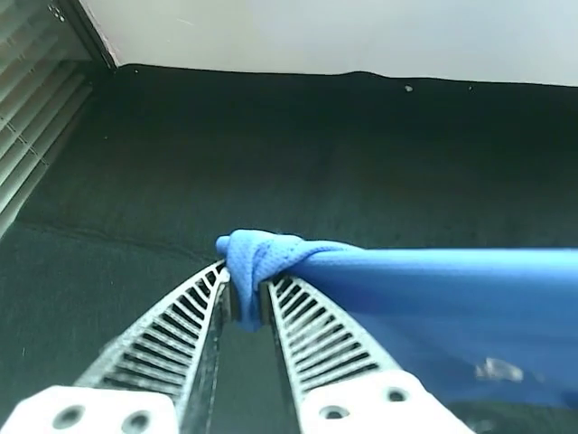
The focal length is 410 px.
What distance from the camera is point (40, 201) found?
54.9 centimetres

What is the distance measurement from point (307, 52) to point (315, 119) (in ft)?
0.316

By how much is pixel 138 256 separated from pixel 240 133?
8.25 inches

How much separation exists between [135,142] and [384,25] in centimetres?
36.4

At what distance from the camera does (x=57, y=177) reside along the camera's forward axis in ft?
1.873

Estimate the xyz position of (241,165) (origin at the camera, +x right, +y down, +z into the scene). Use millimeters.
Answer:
(-47, -56, 521)

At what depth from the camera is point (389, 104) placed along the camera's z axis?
21.22 inches

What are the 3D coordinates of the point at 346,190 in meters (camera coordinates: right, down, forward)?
(0.078, -0.022, 0.471)

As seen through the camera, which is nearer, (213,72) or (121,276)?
(121,276)

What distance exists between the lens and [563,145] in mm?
458

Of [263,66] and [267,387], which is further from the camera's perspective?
[263,66]

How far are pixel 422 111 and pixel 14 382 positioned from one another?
0.545 m

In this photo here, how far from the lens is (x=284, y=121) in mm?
554

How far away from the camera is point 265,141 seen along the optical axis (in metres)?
0.539

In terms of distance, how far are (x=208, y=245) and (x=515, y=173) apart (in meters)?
0.345

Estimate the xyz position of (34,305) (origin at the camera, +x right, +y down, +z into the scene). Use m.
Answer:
(-0.268, 0.105, 0.454)

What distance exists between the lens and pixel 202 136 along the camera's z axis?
56.7 centimetres

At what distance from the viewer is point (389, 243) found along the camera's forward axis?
423mm

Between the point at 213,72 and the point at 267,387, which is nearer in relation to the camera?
the point at 267,387

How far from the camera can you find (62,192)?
0.551m

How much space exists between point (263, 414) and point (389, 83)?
1.439 feet
